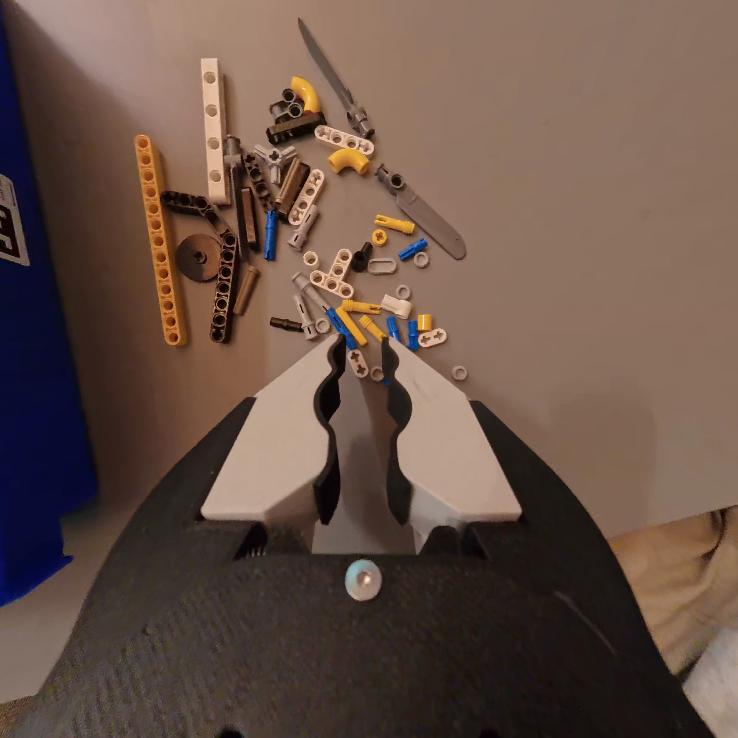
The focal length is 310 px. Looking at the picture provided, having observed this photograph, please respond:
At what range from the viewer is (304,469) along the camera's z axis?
73 millimetres

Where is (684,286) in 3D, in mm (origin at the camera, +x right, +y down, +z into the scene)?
(178, -46, 174)

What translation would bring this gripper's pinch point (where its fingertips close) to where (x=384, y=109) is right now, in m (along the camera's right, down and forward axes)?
(0.008, -0.124, 0.013)

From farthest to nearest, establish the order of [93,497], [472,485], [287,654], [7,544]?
1. [93,497]
2. [7,544]
3. [472,485]
4. [287,654]

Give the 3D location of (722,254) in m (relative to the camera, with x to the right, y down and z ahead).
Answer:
(0.200, -0.065, 0.175)

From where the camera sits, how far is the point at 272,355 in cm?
16.4

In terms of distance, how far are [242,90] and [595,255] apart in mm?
209

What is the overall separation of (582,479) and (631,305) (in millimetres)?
101

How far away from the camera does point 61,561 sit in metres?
0.129

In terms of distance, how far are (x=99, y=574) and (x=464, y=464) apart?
74 millimetres

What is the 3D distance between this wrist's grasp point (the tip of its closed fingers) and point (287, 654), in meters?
0.123

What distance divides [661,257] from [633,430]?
98mm

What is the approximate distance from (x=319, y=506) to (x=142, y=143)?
19.5 cm

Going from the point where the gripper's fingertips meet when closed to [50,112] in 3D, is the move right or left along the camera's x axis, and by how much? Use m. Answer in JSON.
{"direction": "left", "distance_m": 0.162}

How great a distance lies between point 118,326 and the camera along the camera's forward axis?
16.0 cm

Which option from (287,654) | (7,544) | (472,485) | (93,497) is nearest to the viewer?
(287,654)

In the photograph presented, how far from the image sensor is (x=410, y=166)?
0.167 meters

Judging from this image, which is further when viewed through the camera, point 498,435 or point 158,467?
point 158,467

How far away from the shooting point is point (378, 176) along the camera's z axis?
0.161 meters

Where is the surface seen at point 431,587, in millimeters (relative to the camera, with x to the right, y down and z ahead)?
(10, 35, 49)

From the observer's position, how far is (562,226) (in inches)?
6.73

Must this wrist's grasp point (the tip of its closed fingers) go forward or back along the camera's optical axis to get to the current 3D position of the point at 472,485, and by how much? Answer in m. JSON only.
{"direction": "back", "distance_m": 0.083}

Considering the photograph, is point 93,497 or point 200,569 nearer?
point 200,569

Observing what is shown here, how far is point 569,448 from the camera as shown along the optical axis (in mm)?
173

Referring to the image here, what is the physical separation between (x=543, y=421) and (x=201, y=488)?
16.9cm

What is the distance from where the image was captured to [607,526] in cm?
17.4

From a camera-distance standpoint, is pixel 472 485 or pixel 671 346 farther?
pixel 671 346
